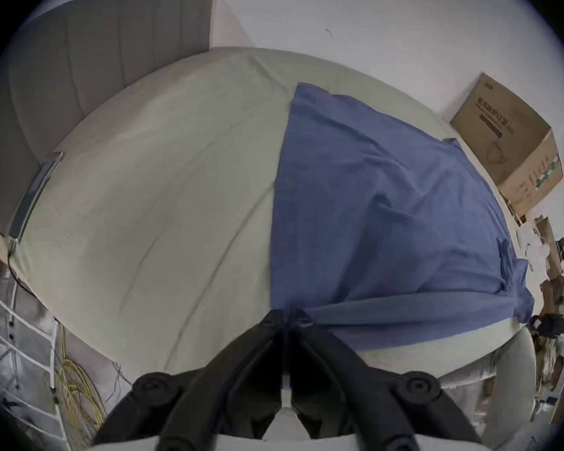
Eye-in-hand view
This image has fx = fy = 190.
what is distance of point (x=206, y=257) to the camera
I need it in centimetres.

13.1 centimetres

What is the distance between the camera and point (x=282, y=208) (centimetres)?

16.6 centimetres

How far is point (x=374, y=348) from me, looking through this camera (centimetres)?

12.8 centimetres

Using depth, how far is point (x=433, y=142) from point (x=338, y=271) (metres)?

0.452 metres

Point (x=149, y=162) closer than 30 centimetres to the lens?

yes

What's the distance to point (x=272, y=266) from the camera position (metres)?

0.141 metres

